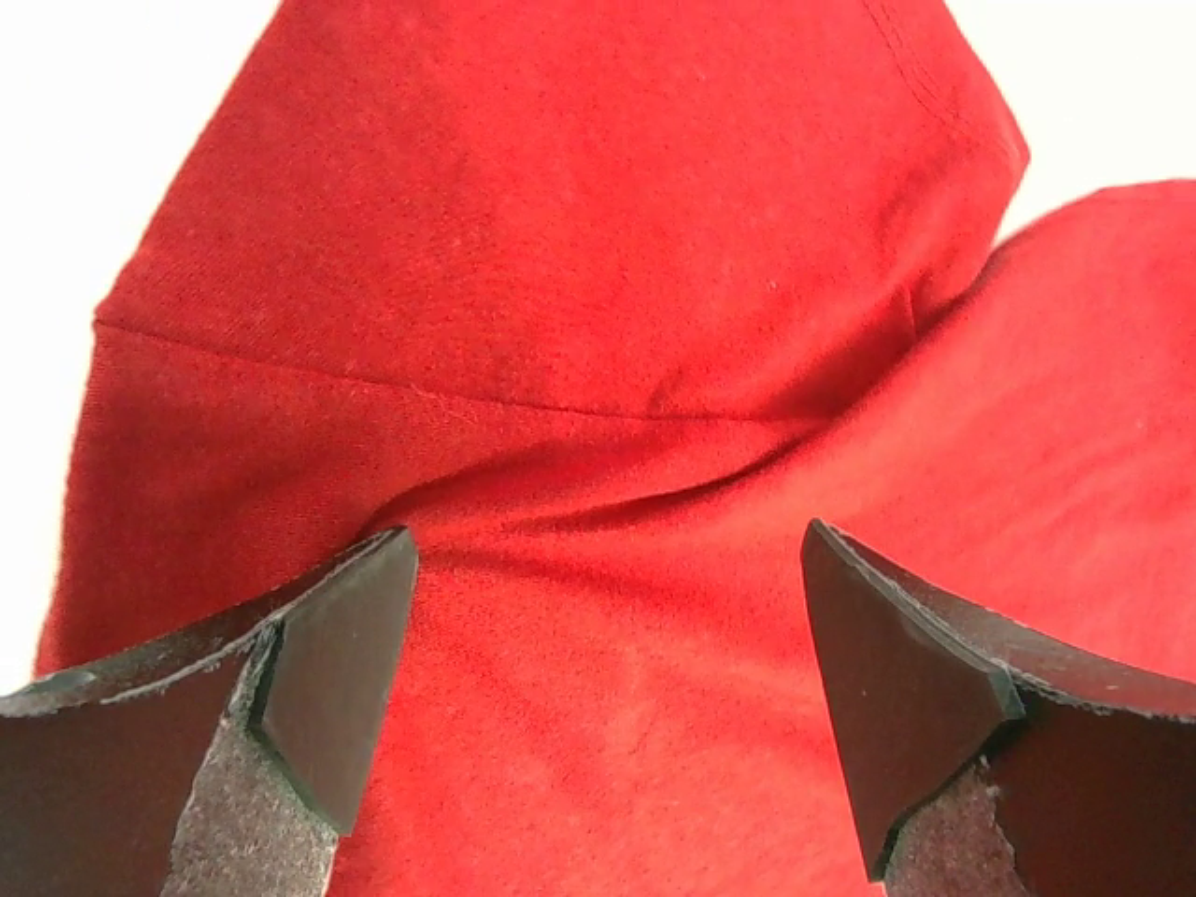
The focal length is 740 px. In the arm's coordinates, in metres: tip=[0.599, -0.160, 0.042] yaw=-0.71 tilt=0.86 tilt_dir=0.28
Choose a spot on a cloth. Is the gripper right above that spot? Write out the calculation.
Cloth: pixel (600, 294)
Spot straight below the gripper: (552, 519)
Gap right in the image ≈ 0.017 m
Gap up in the image ≈ 0.050 m
Image right, in the arm's axes = (cos(yaw), sin(yaw)) = (cos(-0.71), sin(-0.71)) = (0.758, -0.652)
Image up, in the arm's axes = (-sin(yaw), cos(yaw)) = (0.652, 0.758)
Move = gap right · image right + gap up · image up = 0.017 · (0.758, -0.652) + 0.050 · (0.652, 0.758) = (0.045, 0.027) m
Target = tip + move = (0.599, -0.160) + (0.045, 0.027) = (0.644, -0.133) m
Length of the move = √(0.045² + 0.027²) = 0.052 m
Lined up (within 0.02 m)? 0.052 ≥ 0.02, so no
